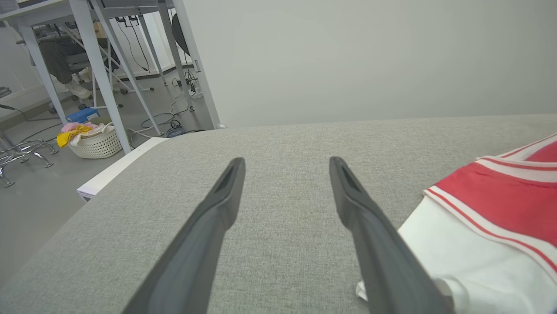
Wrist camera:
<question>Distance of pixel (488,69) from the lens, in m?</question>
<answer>0.503 m from the camera.</answer>
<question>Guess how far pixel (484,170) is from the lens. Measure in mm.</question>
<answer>Pixel (484,170) sits about 220 mm away.</answer>
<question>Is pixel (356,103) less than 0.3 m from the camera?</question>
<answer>no</answer>
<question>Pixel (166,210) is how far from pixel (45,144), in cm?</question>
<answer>The distance is about 171.5 cm.</answer>
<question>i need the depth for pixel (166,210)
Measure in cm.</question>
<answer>Roughly 25.7 cm.</answer>
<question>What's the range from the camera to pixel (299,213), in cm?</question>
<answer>Pixel (299,213) sits about 22.1 cm away.</answer>
